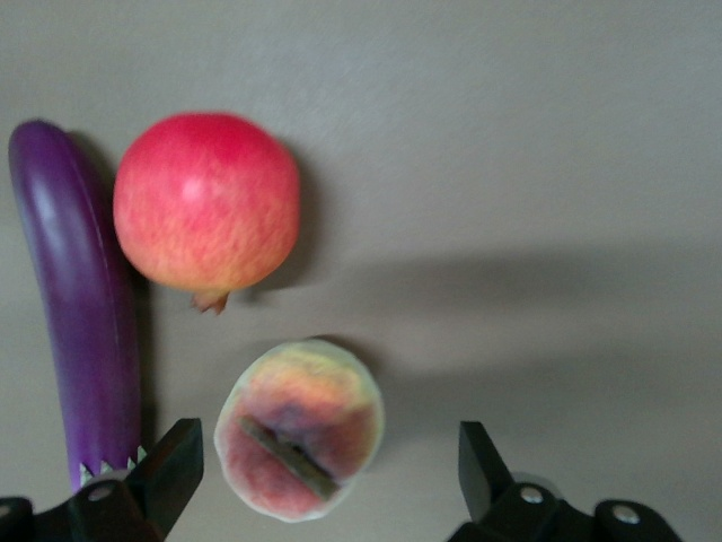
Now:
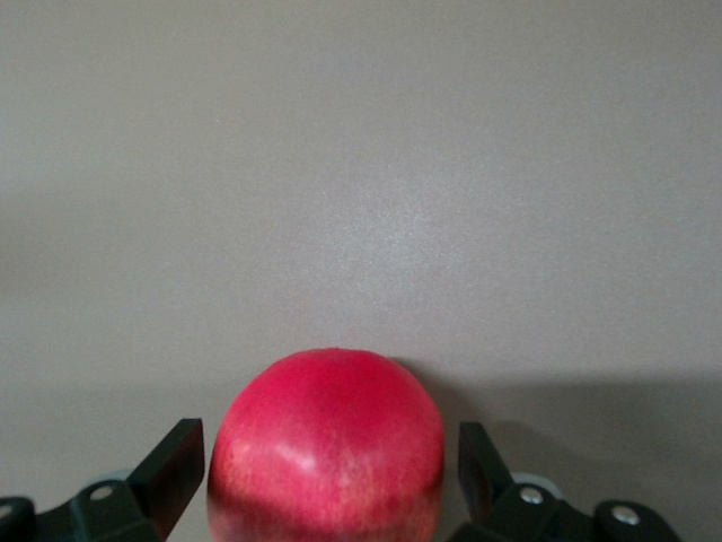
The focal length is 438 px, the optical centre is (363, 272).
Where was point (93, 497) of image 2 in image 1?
on the gripper
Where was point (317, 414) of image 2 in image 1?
[189, 142]
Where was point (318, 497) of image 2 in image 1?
[196, 195]
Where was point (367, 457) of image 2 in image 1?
[230, 167]
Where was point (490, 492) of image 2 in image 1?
on the gripper
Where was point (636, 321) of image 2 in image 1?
[439, 87]
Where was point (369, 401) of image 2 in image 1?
[229, 134]
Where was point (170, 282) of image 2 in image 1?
[46, 93]
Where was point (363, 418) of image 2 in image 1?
[225, 143]
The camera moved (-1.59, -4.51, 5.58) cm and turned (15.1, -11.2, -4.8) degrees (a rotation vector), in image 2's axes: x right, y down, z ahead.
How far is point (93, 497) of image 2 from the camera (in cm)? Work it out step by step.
In image 1: it moves with the camera, so can't triangulate
Estimated depth ≈ 10.3 cm
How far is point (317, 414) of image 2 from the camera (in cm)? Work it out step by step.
In image 1: (189, 142)
Lens distortion: small
Corrected for the turn = (189, 142) rotated by (-15.1, 11.2, 4.8) degrees = (293, 256)
Disparity in y = 256 − 414 = -158 px
Pixels from centre = 256 − 272 = -16 px
Depth = (focal length × move down − pixels from centre × move ahead) ÷ disparity = (438 × (-4.51) − (-16) × 5.58) ÷ (-158) = (-1975.38 − (-89.28)) ÷ (-158) = -1886.1 ÷ (-158) = 11.9 cm
